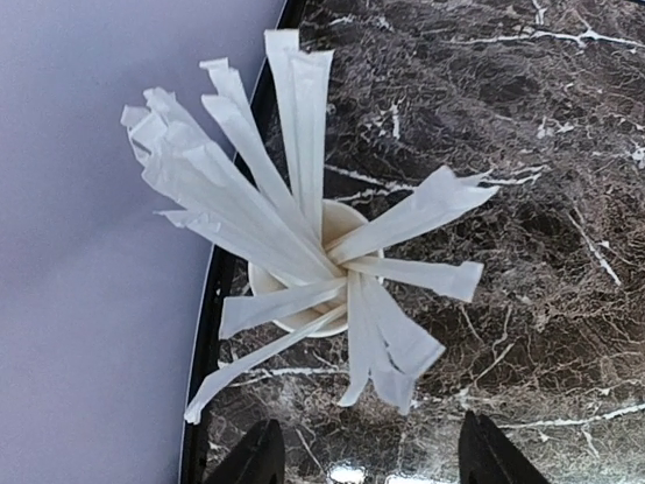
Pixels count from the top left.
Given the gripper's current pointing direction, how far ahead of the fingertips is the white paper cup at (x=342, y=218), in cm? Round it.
18 centimetres
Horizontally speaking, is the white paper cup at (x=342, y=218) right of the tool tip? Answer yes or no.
no
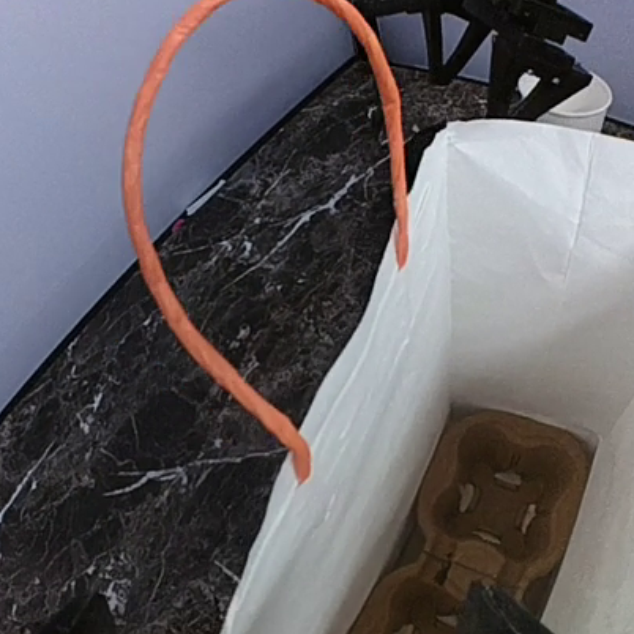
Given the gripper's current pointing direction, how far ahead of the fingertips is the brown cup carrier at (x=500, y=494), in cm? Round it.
20 centimetres
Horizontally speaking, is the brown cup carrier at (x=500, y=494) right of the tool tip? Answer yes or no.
yes
